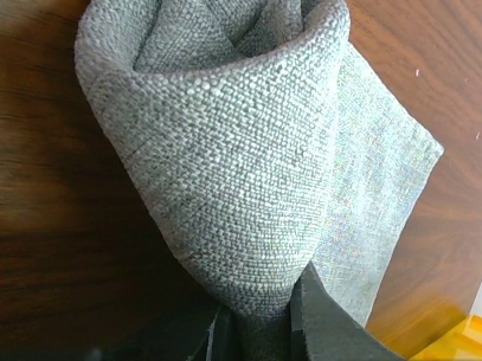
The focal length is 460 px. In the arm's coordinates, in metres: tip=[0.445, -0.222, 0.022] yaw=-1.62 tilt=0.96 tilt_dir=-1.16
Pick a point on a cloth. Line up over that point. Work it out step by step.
Cloth: pixel (271, 156)
Going straight down, the gripper lands at: (243, 250)
Error right in the picture: about -0.030 m (measured in the arm's xy plane; from this camera angle, the point appears right of the landing spot)
Error up in the picture: about 0.054 m
Picture right, in the arm's axes = (cos(yaw), sin(yaw)) = (cos(-1.62), sin(-1.62)) = (-0.049, -0.999)
Picture up, in the arm's axes = (-sin(yaw), cos(yaw)) = (0.999, -0.049)
Move = error right * picture right + error up * picture up = -0.030 * (-0.049, -0.999) + 0.054 * (0.999, -0.049) = (0.055, 0.027) m
Target = tip + move = (0.445, -0.222) + (0.055, 0.027) = (0.500, -0.195) m
Distance to move = sqrt(0.055^2 + 0.027^2) = 0.061 m
Already lined up (within 0.02 m)? 0.061 >= 0.02, so no
